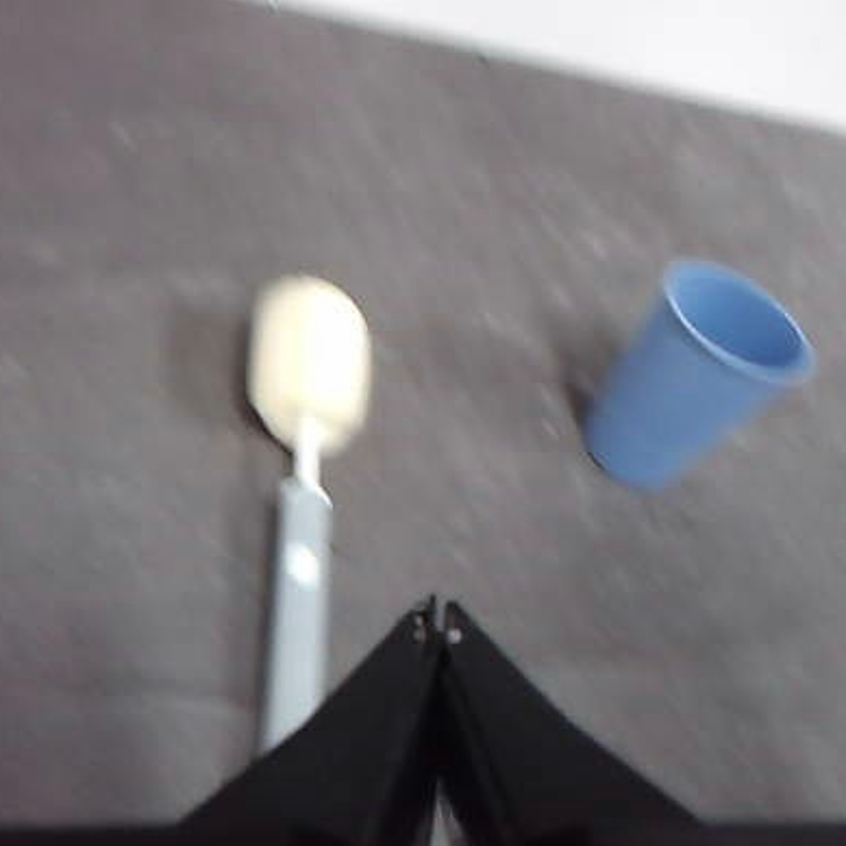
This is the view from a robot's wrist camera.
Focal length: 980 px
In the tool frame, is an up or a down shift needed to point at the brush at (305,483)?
Shift down.

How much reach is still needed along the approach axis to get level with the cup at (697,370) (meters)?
The cup at (697,370) is 0.338m ahead.

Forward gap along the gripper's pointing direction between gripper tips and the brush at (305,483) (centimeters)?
27.8cm more.

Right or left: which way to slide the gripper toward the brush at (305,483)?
Should be left.

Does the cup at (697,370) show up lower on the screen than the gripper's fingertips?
No.

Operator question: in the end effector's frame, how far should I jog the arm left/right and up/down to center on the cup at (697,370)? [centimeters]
It's 12.4cm right and 6.4cm down.

